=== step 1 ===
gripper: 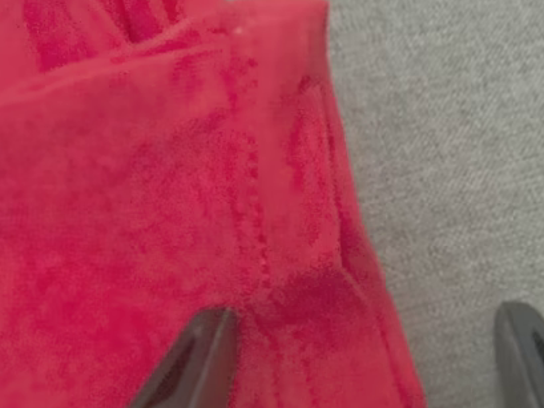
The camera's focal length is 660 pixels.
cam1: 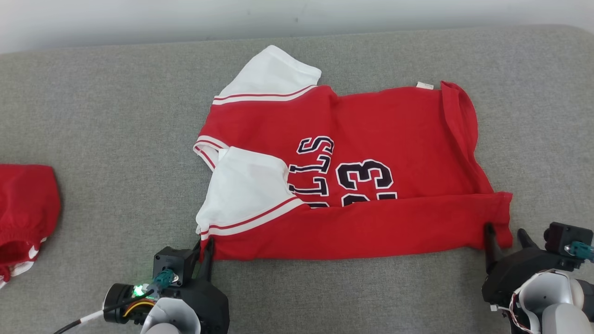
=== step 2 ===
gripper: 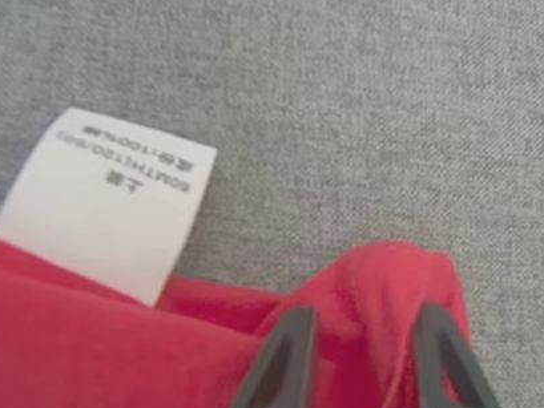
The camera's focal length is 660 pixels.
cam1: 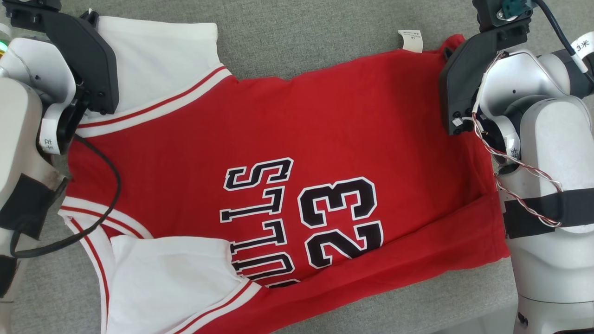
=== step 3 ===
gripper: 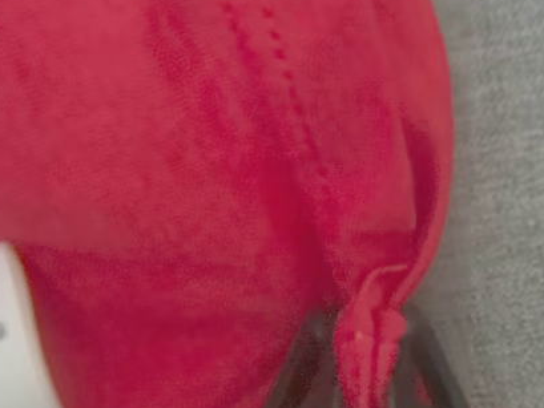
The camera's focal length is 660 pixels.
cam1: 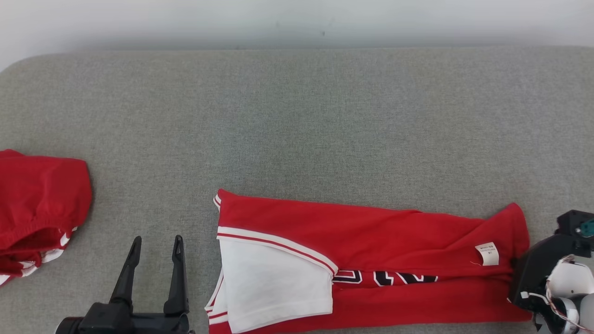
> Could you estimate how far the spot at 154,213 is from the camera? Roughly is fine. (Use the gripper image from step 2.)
114 millimetres
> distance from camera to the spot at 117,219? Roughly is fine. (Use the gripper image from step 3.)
94 millimetres
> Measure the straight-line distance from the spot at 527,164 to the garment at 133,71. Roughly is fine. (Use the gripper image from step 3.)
55 millimetres
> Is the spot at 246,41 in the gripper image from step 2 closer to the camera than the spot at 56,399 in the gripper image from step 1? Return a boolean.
false
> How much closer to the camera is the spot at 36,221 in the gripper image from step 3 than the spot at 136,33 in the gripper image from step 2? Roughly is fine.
35 millimetres
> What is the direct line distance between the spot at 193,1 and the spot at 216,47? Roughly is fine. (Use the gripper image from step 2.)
10 millimetres
